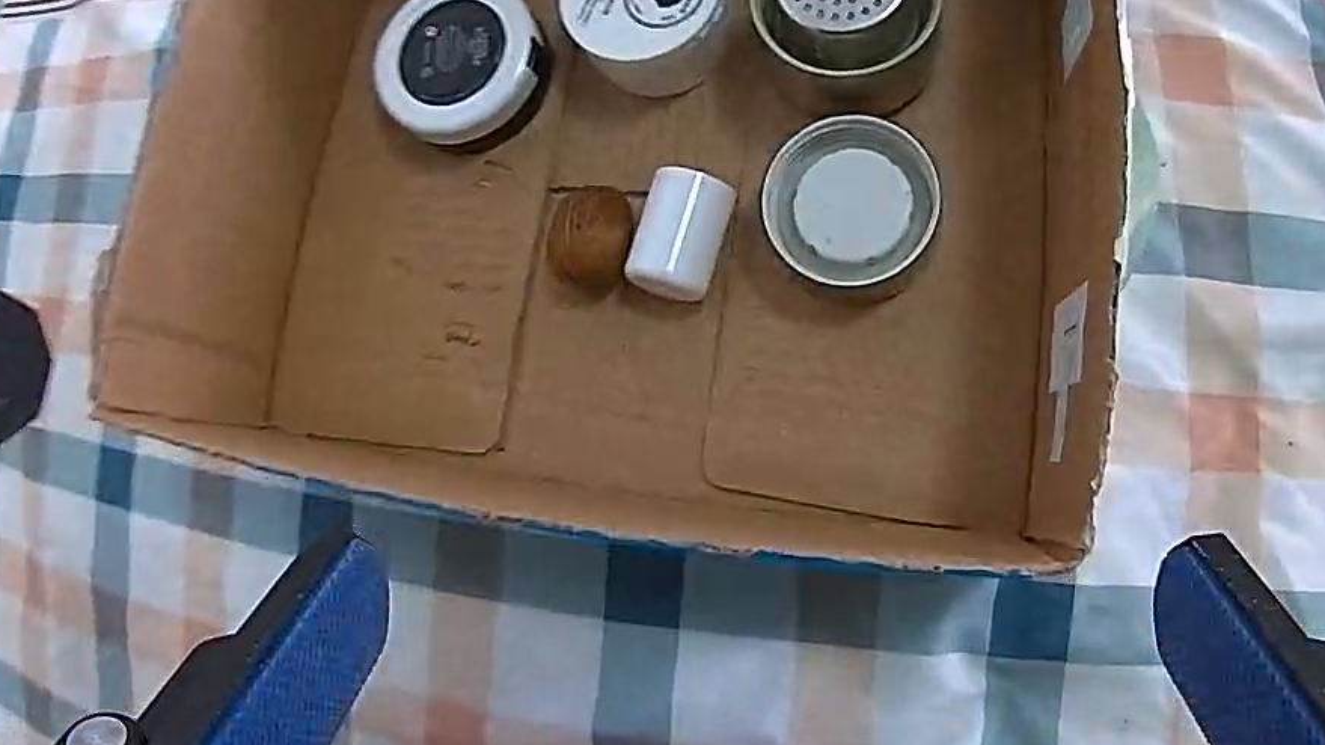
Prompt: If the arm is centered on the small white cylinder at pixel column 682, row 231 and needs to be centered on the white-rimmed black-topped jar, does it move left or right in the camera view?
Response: Left

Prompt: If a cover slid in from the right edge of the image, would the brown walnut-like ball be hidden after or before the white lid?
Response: After

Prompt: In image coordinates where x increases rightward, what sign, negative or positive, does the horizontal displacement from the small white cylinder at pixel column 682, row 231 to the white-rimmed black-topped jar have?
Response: Negative

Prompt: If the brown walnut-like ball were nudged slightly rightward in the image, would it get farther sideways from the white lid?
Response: No

